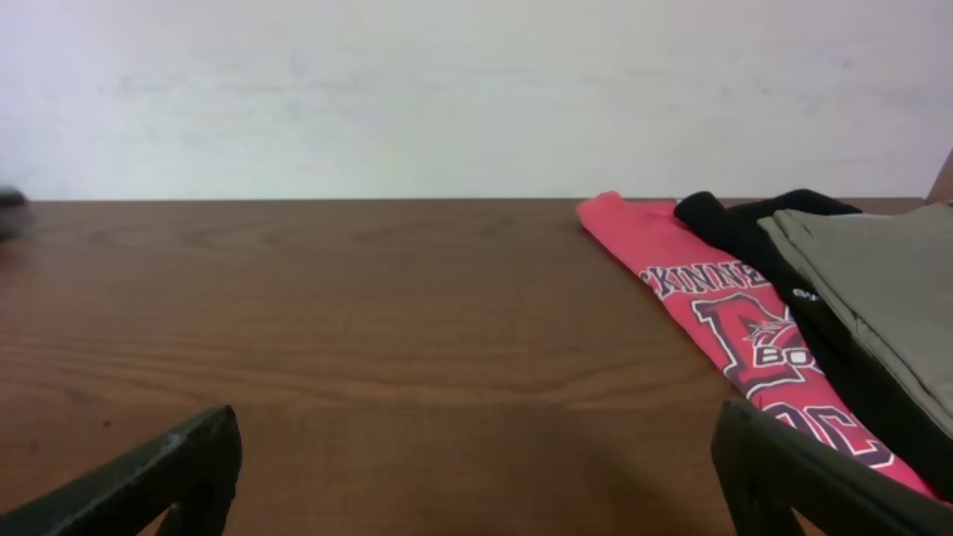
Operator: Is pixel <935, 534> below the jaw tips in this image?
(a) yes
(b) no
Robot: (a) yes
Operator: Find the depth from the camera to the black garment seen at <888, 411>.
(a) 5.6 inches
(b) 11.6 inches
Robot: (b) 11.6 inches
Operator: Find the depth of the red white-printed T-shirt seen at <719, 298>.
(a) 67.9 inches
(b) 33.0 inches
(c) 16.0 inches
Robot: (c) 16.0 inches
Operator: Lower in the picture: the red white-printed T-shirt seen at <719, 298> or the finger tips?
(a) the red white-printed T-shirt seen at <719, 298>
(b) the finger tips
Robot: (b) the finger tips
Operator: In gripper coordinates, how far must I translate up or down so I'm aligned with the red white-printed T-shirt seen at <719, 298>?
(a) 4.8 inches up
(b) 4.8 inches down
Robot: (b) 4.8 inches down
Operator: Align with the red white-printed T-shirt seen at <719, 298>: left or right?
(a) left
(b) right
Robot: (b) right
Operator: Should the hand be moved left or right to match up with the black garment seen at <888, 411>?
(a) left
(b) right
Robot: (b) right
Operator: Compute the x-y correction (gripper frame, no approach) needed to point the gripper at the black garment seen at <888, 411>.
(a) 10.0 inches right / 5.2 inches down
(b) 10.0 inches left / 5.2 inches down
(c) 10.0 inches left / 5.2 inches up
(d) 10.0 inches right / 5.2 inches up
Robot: (a) 10.0 inches right / 5.2 inches down
